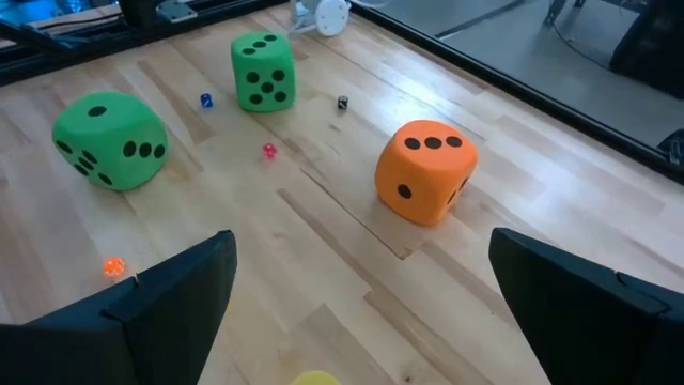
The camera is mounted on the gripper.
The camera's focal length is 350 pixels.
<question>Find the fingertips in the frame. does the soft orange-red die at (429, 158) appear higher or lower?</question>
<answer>Higher.</answer>
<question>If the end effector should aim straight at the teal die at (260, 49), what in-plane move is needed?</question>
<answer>Left: 11.5 cm / up: 6.7 cm.</answer>
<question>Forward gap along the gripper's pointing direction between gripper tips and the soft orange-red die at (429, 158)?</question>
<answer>22.9 cm.</answer>
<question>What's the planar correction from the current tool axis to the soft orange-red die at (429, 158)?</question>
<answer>Right: 7.4 cm / down: 3.4 cm.</answer>
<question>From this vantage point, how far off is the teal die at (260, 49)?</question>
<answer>44.8 cm.</answer>
